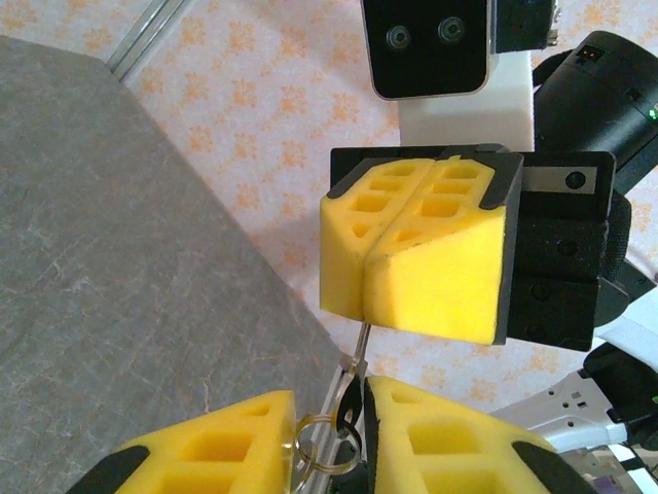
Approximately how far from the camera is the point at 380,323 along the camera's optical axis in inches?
3.46

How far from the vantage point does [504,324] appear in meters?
0.115

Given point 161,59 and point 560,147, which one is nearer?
point 560,147

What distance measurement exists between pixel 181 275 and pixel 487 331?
0.512 m

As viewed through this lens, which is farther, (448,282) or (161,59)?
(161,59)

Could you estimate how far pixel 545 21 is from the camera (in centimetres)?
12.6

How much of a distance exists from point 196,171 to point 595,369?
2.345 feet

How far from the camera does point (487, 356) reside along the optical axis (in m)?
0.748

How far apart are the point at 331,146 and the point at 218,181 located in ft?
0.783

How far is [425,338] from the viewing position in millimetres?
770

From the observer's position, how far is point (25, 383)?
0.326 m

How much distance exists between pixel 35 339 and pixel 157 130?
0.493 meters

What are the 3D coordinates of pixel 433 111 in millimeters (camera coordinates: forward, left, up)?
(158, -43, 54)

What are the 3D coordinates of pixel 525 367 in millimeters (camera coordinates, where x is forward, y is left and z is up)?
(734, -369, -219)

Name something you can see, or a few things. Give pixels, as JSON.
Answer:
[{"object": "key", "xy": [356, 365]}]

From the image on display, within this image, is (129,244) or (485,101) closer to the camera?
(485,101)

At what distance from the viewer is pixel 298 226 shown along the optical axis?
2.545 feet

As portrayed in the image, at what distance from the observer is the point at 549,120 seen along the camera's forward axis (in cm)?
19.4
